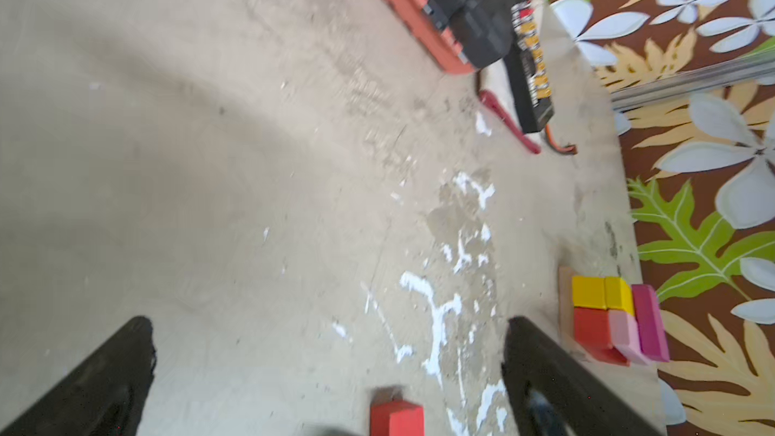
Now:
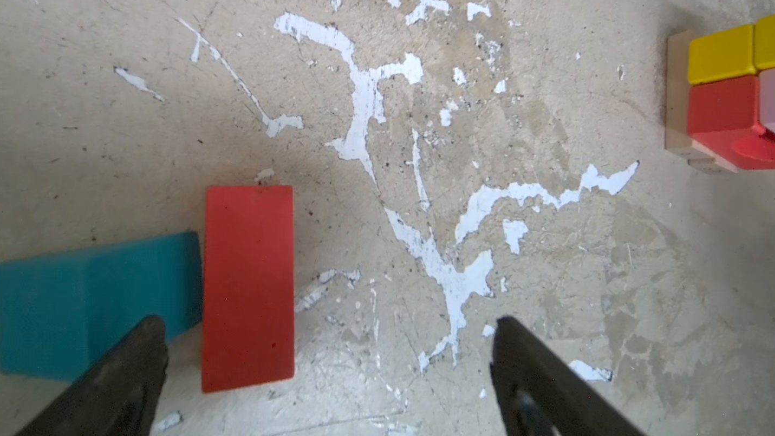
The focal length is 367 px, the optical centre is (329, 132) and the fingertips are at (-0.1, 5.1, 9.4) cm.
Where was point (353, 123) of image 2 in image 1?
[433, 347]
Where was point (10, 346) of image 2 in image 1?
out of view
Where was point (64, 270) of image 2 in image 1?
out of view
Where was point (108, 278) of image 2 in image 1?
out of view
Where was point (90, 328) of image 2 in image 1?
out of view
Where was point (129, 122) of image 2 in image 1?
[337, 361]
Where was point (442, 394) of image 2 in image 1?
out of view
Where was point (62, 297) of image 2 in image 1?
out of view
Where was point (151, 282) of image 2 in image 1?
out of view
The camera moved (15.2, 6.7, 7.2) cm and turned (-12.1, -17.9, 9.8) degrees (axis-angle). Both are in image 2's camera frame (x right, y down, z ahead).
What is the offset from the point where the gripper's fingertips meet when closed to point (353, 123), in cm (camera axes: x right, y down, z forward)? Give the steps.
In image 1: (433, 347)
Lens distortion: small
With the camera's turn undone = (433, 347) rotated by (12.1, 17.9, -9.8) degrees = (589, 247)
Parallax in x = 589 − 353 = 236 px
Pixels from centre = 589 − 329 = 260 px
Depth = (focal length × move right − pixels from centre × move ahead) ÷ parallax = (367 × 15.2 − 260 × 7.2) ÷ 236 = (5578.4 − 1872) ÷ 236 = 3706.4 ÷ 236 = 15.7 cm
Right of the camera = (x − centre x) × depth ÷ focal length = (353 − 329) × 15.7 ÷ 367 = 1.0 cm
Down from the camera = (y − centre y) × depth ÷ focal length = (123 − 132) × 15.7 ÷ 367 = -0.4 cm
Offset = (right, down, depth) − fingertips = (1.0, -0.4, 15.7) − (-0.1, 5.1, 9.4) = (1.1, -5.5, 6.3) cm
Is that point where the fingertips would close? no
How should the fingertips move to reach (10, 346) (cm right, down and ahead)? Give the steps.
In image 1: out of view, so can't triangulate
Estimated depth ≈ 10.1 cm
Right of the camera ≈ -8.8 cm
Down from the camera ≈ 5.5 cm
Offset = (right, down, depth) − fingertips = (-8.8, 5.5, 10.1) − (-0.1, 5.1, 9.4) = (-8.7, 0.4, 0.7) cm
Is that point where the fingertips would close? no
